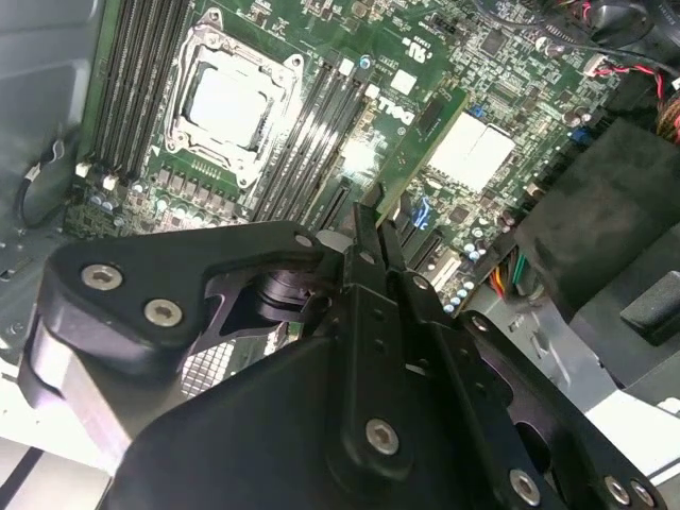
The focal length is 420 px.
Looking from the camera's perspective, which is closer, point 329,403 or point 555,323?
point 329,403

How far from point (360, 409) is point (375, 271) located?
64 mm

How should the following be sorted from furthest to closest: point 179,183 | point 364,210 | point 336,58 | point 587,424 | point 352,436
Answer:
point 179,183 > point 336,58 > point 364,210 > point 587,424 > point 352,436

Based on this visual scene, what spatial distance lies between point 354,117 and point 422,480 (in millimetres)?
250

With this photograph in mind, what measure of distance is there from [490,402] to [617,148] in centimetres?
22.2

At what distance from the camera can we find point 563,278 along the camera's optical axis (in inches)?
9.25

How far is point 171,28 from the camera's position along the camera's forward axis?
259mm

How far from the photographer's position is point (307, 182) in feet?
1.01

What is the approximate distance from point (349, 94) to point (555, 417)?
23.2cm

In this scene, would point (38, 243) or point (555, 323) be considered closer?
point (555, 323)

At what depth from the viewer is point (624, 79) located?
0.26 m

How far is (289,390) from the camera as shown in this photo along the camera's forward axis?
0.244 ft

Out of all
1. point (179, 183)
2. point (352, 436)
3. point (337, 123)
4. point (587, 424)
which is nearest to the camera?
point (352, 436)

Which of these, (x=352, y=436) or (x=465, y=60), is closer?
(x=352, y=436)

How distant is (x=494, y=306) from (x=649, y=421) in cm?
12.6

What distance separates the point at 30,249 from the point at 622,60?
1.316 feet

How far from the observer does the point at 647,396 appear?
0.20 meters

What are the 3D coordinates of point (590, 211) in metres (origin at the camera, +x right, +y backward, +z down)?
(0.143, -0.237, -0.023)

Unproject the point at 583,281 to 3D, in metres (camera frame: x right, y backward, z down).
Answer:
(0.130, -0.221, 0.015)

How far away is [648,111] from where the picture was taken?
0.24 meters

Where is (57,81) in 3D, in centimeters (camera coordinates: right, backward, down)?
(-17.2, -25.5, -10.5)

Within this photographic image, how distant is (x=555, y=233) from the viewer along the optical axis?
0.26 meters

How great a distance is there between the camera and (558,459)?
9.1 cm
